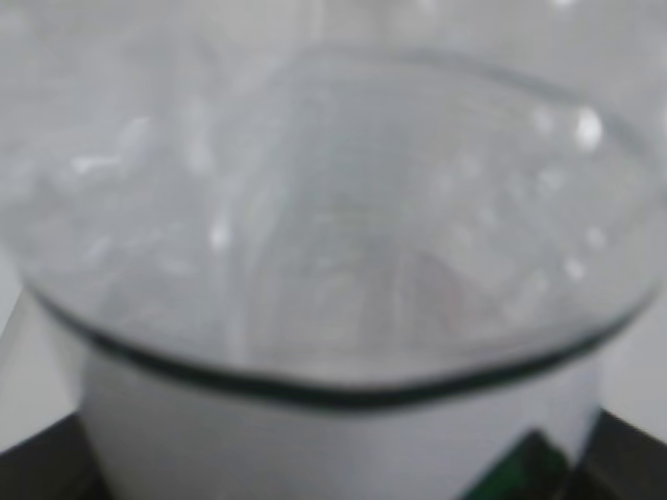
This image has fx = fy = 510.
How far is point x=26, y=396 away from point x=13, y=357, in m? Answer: Around 0.039 metres
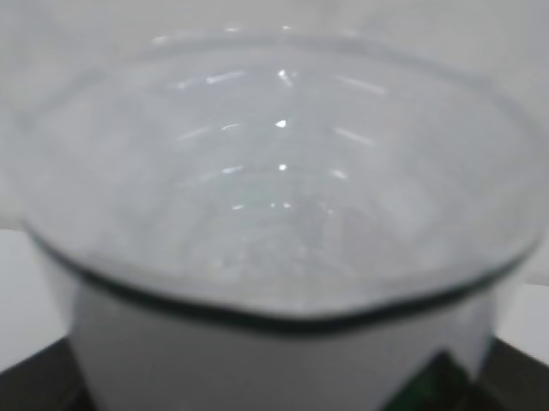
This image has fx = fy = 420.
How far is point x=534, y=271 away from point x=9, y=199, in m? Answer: Around 0.486 metres
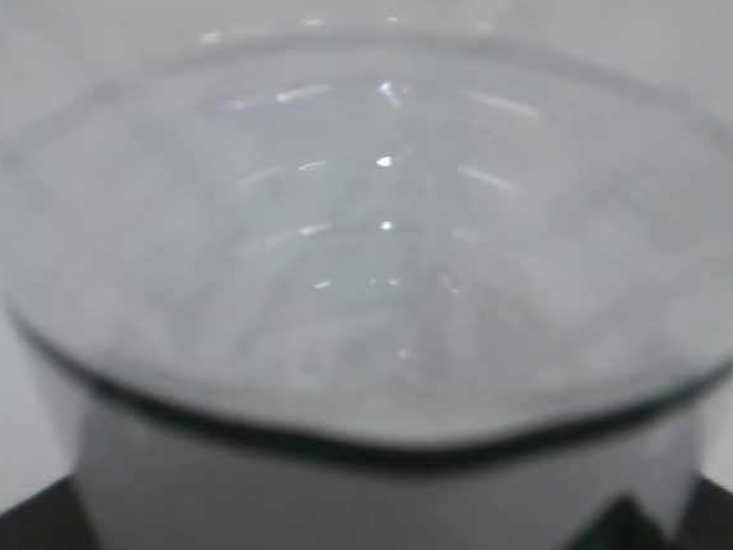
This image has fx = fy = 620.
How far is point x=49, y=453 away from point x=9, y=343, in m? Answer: Around 0.077 metres
